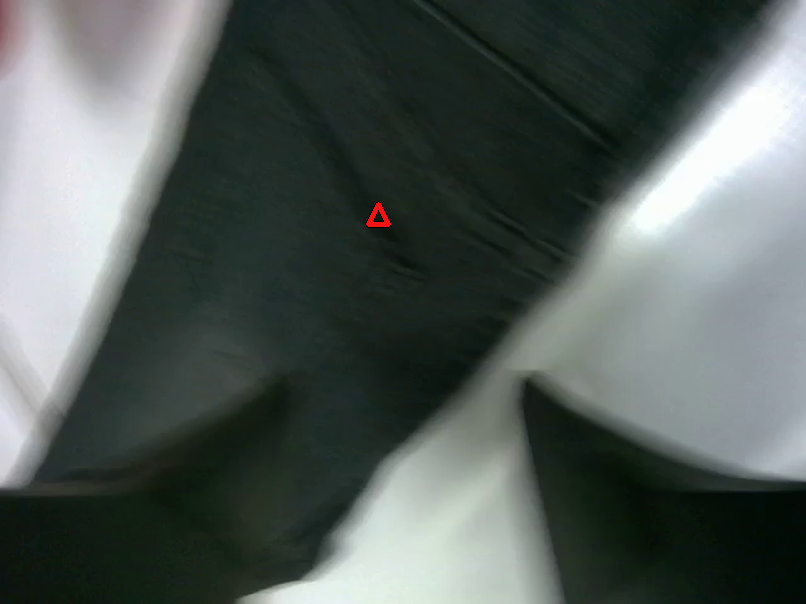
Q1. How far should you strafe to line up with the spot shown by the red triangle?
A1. left 11 mm

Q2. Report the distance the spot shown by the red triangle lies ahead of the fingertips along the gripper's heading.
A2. 95 mm

